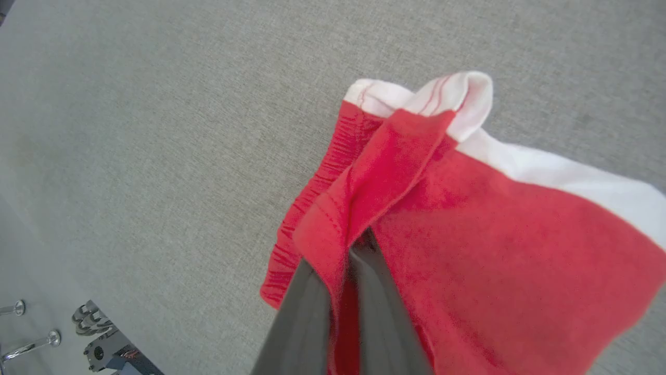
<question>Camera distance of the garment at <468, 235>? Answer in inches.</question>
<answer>5 in.</answer>
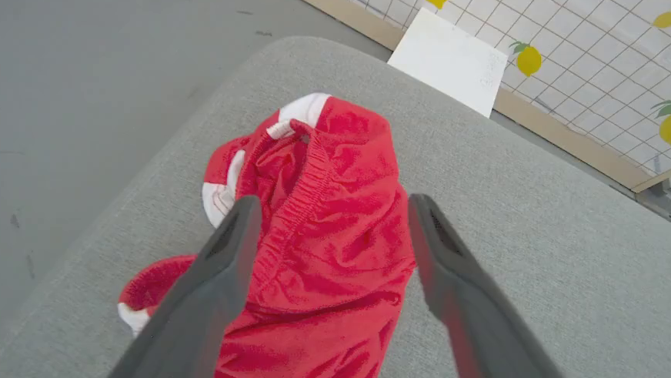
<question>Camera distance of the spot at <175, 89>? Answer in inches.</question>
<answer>29 in.</answer>
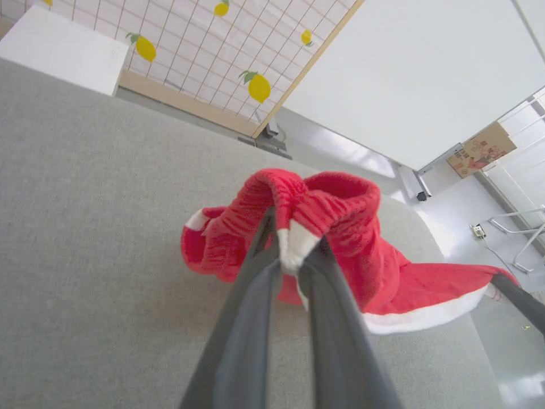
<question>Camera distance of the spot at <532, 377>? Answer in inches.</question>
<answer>61 in.</answer>
